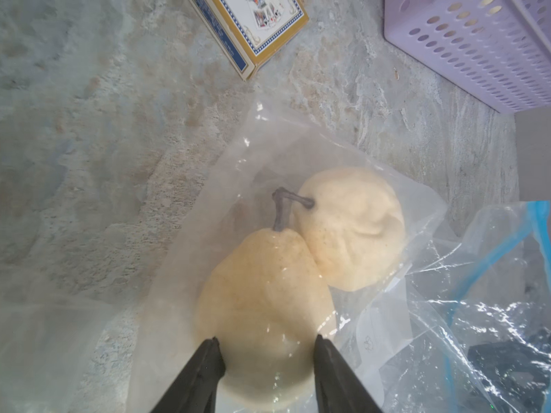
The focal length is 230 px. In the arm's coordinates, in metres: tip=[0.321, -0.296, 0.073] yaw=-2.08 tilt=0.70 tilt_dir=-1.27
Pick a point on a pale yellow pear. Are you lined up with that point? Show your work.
Pale yellow pear: pixel (261, 304)
Spot straight below the gripper: (268, 346)
Gap right in the picture ≈ -0.006 m
Gap up in the picture ≈ 0.019 m
Picture right, in the arm's axes = (cos(yaw), sin(yaw)) = (cos(-2.08), sin(-2.08)) = (-0.487, -0.873)
Picture up, in the arm's axes = (-sin(yaw), cos(yaw)) = (0.873, -0.487)
Move = gap right * picture right + gap up * picture up = -0.006 * (-0.487, -0.873) + 0.019 * (0.873, -0.487) = (0.020, -0.004) m
Target = tip + move = (0.321, -0.296) + (0.020, -0.004) = (0.341, -0.300) m
Length of the move = sqrt(0.020^2 + (-0.004)^2) = 0.02040 m
Lined up (within 0.02 m)? 0.02040 >= 0.02, so no
